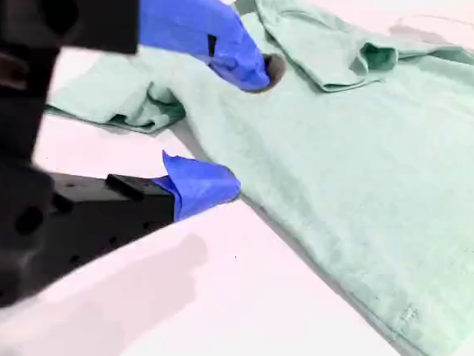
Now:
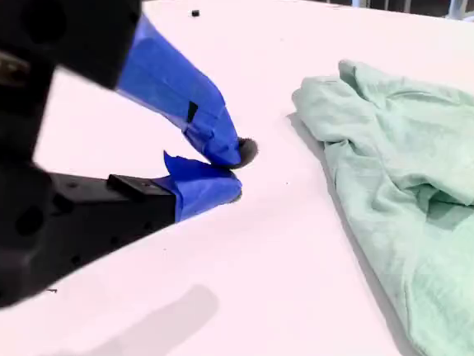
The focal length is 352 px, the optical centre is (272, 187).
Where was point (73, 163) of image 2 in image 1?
out of view
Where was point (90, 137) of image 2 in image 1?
out of view
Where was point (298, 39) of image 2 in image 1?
out of view
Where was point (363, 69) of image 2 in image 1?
out of view
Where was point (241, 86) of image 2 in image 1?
out of view
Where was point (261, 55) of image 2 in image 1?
out of view
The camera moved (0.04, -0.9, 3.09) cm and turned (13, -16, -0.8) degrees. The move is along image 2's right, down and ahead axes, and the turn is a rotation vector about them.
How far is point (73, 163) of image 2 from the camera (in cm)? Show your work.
Same point in image 1: out of view, so can't triangulate
Depth ≈ 24.2 cm
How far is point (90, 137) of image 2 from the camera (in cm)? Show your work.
Same point in image 1: out of view, so can't triangulate
Depth ≈ 27.6 cm
